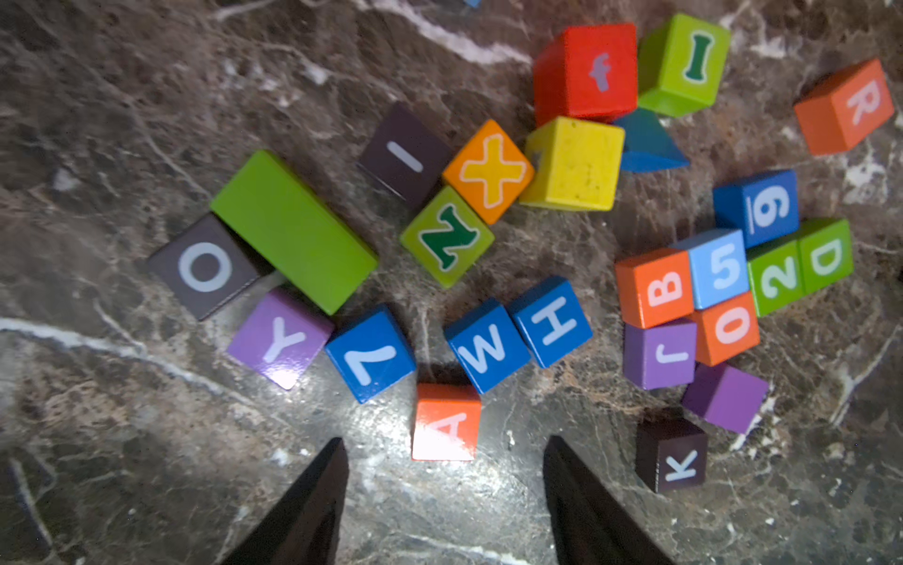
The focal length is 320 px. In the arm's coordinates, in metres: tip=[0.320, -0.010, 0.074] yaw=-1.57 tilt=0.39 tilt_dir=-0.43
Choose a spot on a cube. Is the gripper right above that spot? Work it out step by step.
Cube: at (447, 238)
Where the gripper would land: (422, 369)
Gap right in the picture ~ 0.008 m
Gap up in the picture ~ 0.060 m
Picture right, in the arm's axes = (cos(yaw), sin(yaw)) = (cos(-1.57), sin(-1.57)) = (0.001, -1.000)
Picture up, in the arm's axes = (-sin(yaw), cos(yaw)) = (1.000, 0.001)
Move = gap right * picture right + gap up * picture up = 0.008 * (0.001, -1.000) + 0.060 * (1.000, 0.001) = (0.060, -0.008) m
Goal = tip + move = (0.320, -0.010) + (0.060, -0.008) = (0.380, -0.018) m
Distance to move = sqrt(0.060**2 + (-0.008)**2) = 0.061 m
Lined up (within 0.02 m)? 0.061 >= 0.02, so no
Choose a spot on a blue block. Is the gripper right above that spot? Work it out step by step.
Blue block: at (371, 356)
Where the gripper would land: (422, 369)
Gap right in the picture ~ -0.023 m
Gap up in the picture ~ 0.014 m
Picture right, in the arm's axes = (cos(yaw), sin(yaw)) = (cos(-1.57), sin(-1.57)) = (0.001, -1.000)
Picture up, in the arm's axes = (-sin(yaw), cos(yaw)) = (1.000, 0.001)
Move = gap right * picture right + gap up * picture up = -0.023 * (0.001, -1.000) + 0.014 * (1.000, 0.001) = (0.014, 0.023) m
Goal = tip + move = (0.320, -0.010) + (0.014, 0.023) = (0.334, 0.013) m
Distance to move = sqrt(0.014**2 + 0.023**2) = 0.027 m
Lined up (within 0.02 m)? 0.027 >= 0.02, so no
